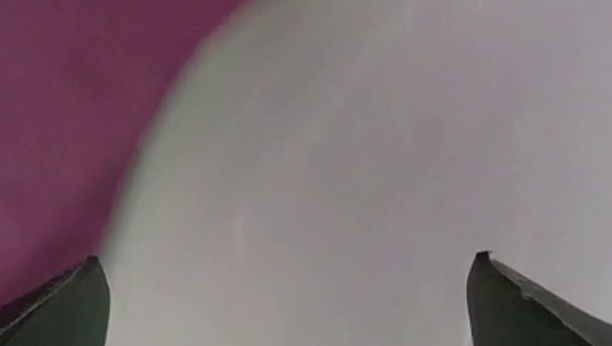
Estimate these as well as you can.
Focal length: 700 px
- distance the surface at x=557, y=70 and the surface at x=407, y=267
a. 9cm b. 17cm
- a.
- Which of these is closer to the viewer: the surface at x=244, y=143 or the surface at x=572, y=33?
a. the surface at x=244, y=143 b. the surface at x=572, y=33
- b.
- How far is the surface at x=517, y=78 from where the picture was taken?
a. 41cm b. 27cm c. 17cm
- b.
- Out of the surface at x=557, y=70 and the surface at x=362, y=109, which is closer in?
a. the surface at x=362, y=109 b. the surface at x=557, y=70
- b.
